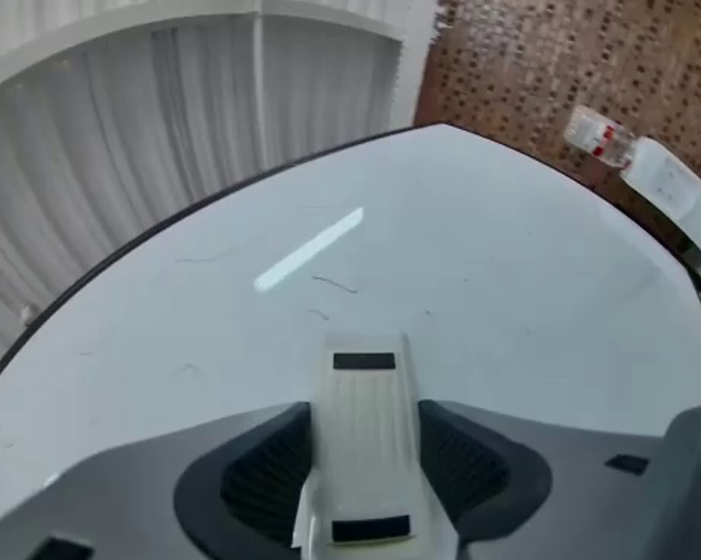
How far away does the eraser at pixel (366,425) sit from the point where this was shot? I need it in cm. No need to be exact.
~9 cm

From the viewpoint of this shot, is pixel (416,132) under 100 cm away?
yes

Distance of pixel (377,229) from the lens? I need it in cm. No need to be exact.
~25 cm

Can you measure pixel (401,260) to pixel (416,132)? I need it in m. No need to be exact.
~0.48 m

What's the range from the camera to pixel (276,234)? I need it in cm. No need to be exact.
~25 cm

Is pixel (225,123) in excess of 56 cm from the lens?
yes

